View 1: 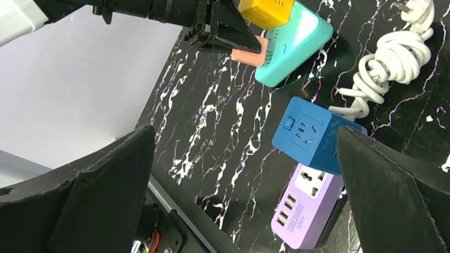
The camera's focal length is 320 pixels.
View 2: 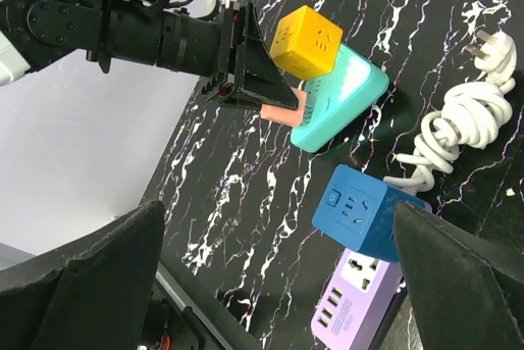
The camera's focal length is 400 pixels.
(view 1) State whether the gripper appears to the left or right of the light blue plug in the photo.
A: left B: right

A

